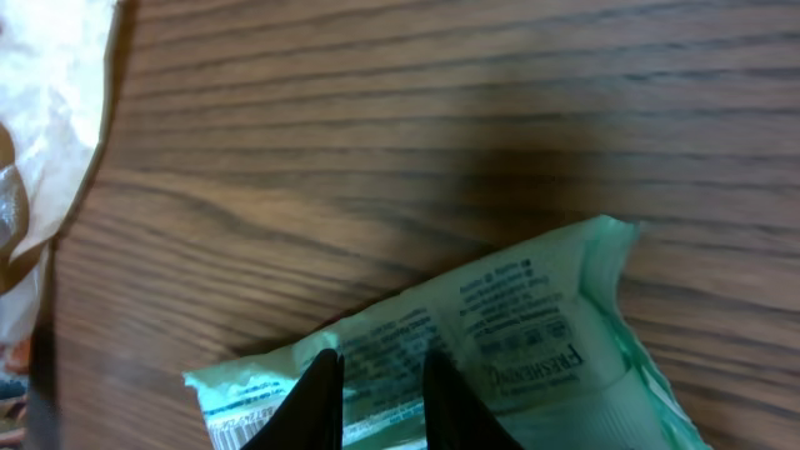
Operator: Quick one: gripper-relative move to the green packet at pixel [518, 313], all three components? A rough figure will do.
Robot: 3 centimeters to the right / 1 centimeter up / 1 centimeter forward
